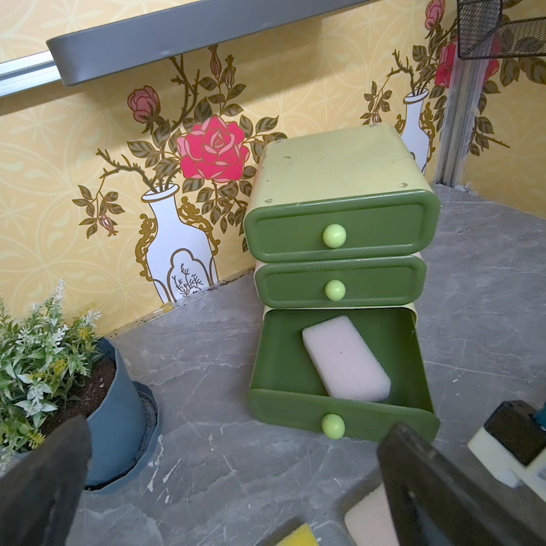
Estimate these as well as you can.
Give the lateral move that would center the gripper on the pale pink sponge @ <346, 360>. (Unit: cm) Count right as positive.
13.2
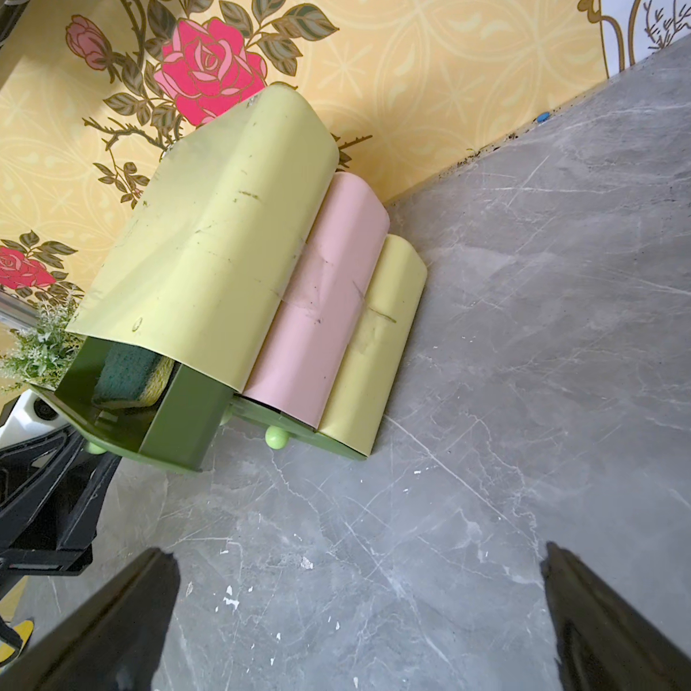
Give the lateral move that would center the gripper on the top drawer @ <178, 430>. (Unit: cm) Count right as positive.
-9.7
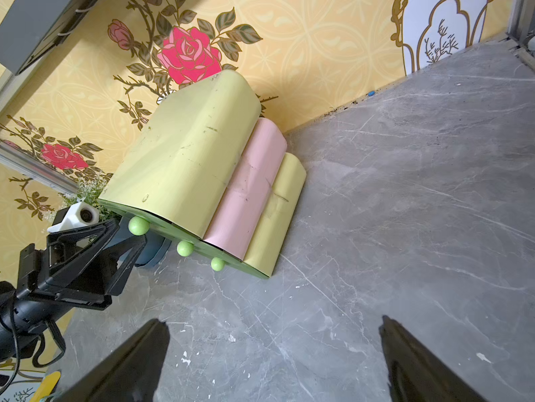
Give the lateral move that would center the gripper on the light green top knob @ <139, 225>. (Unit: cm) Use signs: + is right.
-16.2
